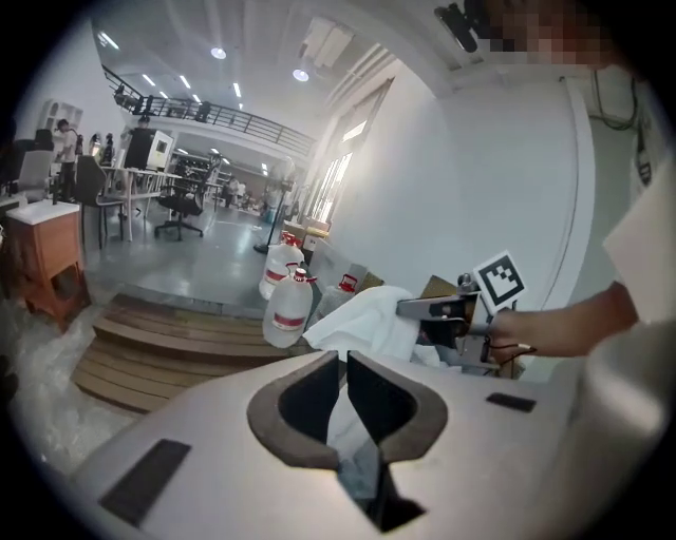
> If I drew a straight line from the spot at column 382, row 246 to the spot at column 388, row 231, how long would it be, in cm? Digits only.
14.0
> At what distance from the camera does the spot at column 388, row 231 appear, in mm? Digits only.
1361
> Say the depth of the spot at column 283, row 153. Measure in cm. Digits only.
517.6
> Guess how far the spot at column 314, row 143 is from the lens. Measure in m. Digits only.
5.384
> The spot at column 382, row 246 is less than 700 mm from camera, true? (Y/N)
N
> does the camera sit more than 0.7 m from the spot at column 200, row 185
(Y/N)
Y
